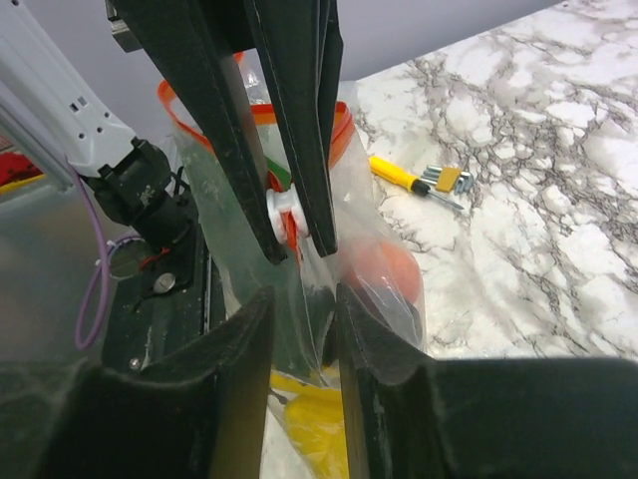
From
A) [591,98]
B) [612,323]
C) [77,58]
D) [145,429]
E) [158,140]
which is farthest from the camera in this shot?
[158,140]

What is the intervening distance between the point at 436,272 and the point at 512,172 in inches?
6.19

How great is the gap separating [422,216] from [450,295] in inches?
4.16

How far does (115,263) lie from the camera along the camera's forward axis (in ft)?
1.798

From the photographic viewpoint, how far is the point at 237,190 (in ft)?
0.338

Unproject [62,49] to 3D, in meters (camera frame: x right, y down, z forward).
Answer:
(-0.411, -0.304, 0.613)

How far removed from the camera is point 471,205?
423mm

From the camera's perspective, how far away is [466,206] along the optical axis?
1.391 ft

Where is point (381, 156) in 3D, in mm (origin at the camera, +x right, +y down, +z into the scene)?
(79, -113, 521)

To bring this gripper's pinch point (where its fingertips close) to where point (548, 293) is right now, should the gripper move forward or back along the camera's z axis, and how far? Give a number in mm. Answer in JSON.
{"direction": "forward", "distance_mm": 186}

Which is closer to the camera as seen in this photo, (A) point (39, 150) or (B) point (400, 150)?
(B) point (400, 150)

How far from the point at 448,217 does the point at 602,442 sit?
1.350 feet

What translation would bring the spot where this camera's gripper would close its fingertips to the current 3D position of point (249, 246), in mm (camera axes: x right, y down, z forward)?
(-27, -17, 31)

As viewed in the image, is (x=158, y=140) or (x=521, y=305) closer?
(x=521, y=305)

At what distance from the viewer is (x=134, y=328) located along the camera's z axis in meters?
0.455

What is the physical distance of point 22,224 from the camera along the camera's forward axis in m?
0.704

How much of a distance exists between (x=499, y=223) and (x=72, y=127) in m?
0.438

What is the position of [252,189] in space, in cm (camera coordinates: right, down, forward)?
(-1.8, -1.4, 10.1)

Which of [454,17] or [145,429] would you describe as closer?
[145,429]

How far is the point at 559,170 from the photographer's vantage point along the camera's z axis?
1.368 ft

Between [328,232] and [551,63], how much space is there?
0.585m

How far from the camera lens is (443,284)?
14.65 inches

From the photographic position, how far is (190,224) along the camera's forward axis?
537 millimetres

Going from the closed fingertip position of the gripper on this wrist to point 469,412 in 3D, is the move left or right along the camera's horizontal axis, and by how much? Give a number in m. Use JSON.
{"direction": "right", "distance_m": 0.018}

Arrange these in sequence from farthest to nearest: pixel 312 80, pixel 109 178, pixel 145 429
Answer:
pixel 109 178, pixel 312 80, pixel 145 429

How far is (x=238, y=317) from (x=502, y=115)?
502mm

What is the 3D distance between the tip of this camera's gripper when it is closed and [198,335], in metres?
0.312
